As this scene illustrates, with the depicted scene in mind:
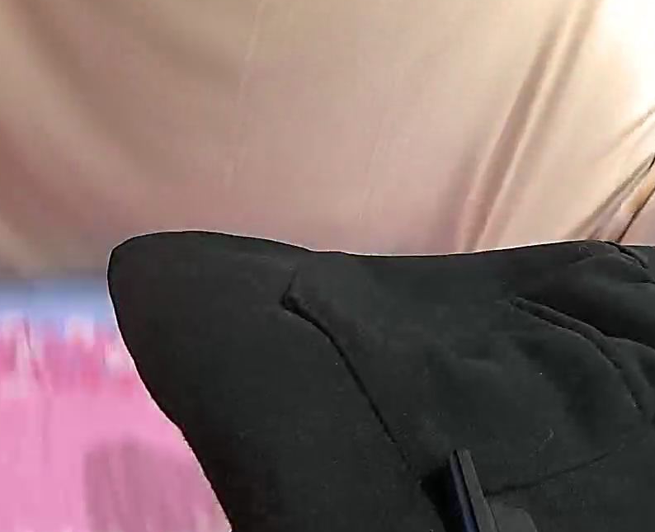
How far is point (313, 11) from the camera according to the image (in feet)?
1.52

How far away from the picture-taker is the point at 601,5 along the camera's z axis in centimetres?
58.3

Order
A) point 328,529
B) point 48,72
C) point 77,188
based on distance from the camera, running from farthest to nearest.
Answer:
point 77,188
point 48,72
point 328,529

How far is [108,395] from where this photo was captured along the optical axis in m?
0.45

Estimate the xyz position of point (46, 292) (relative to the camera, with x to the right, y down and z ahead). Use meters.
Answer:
(-0.355, 0.020, 0.574)

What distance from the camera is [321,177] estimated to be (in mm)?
581

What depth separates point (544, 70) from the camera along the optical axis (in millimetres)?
619

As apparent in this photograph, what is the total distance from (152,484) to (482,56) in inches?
22.84

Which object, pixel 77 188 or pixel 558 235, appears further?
pixel 558 235

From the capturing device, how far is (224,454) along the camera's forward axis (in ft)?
0.30

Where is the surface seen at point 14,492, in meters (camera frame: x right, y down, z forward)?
(-0.253, 0.164, 0.318)

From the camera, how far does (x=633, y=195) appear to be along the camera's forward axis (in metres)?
0.76

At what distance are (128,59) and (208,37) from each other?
0.249 ft

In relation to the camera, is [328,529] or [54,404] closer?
[328,529]

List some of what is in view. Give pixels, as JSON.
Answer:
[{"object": "black pants", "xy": [467, 385]}]

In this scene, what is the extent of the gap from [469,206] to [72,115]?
53.8 cm

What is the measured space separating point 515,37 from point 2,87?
1.879 feet

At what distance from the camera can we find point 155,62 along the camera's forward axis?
0.43m
